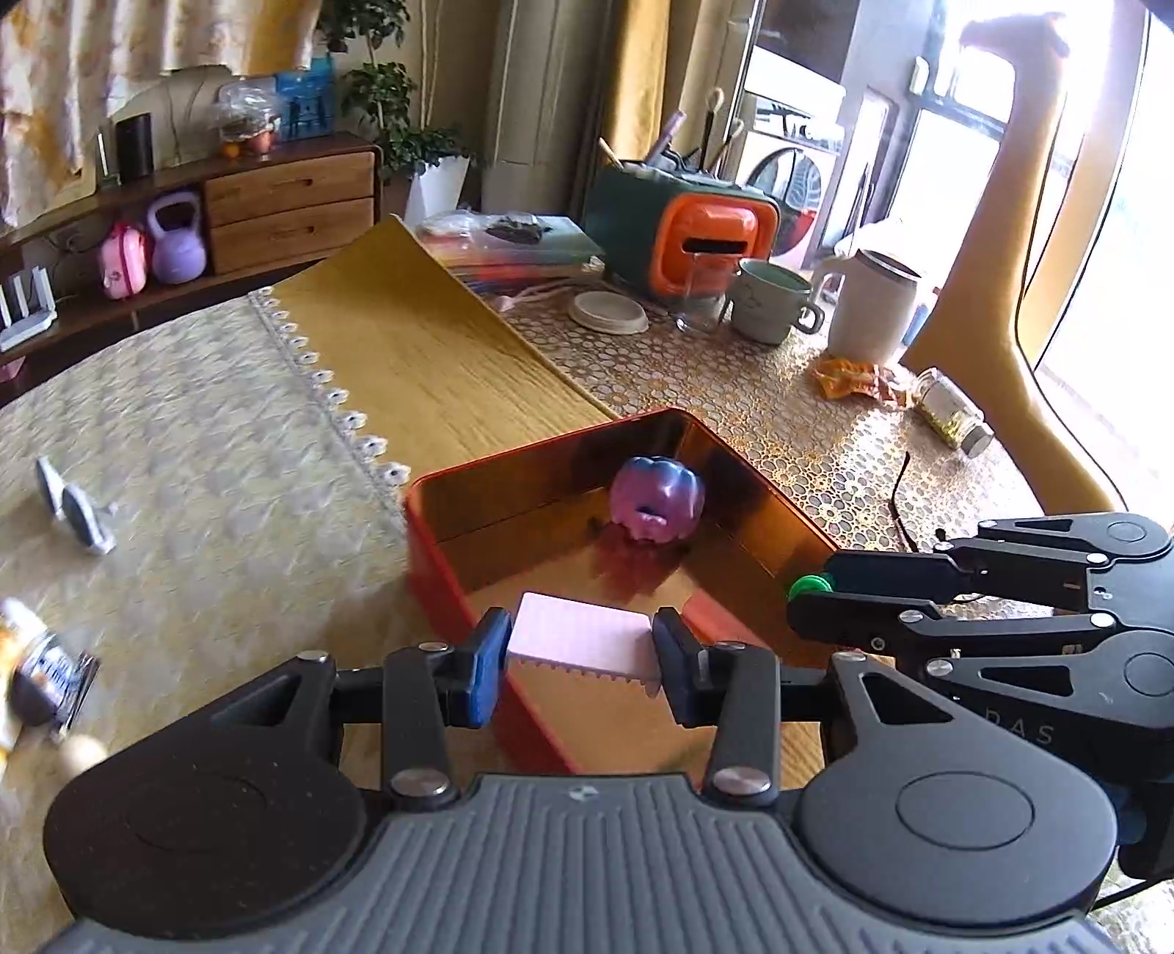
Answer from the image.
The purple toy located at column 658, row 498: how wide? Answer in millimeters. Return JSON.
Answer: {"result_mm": 52}
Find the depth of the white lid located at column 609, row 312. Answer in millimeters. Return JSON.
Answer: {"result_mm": 540}
